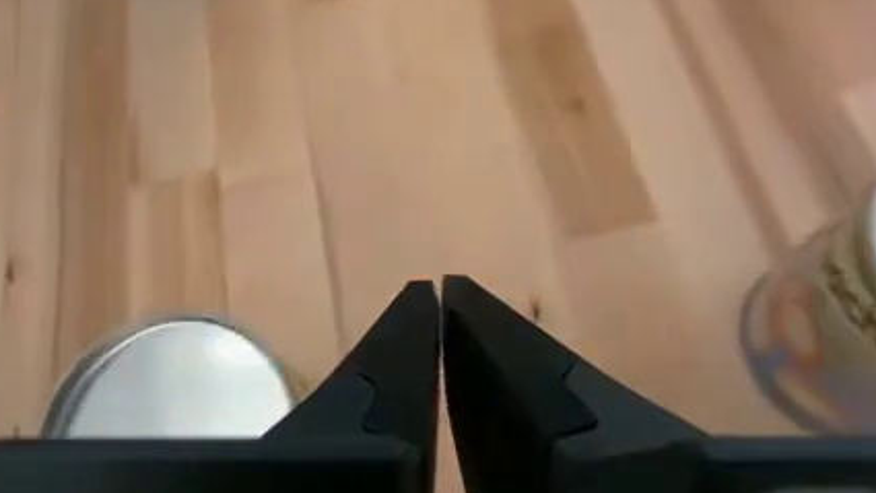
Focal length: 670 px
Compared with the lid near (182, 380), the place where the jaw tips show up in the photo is higher.
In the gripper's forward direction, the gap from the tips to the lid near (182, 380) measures 125 mm.
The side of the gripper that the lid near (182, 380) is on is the left.
